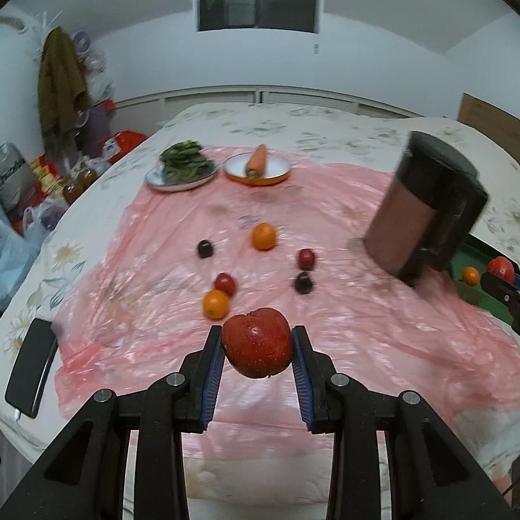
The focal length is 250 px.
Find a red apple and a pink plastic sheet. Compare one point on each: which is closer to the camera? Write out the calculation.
Red apple: at (257, 338), depth ≈ 9.8 cm
Pink plastic sheet: at (131, 320), depth ≈ 29.9 cm
Compare the depths: 9.8 < 29.9
Answer: red apple
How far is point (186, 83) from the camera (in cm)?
150.4
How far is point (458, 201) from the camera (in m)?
0.228
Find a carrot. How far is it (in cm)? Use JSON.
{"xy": [255, 167], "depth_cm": 53.4}
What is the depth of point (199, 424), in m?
0.061
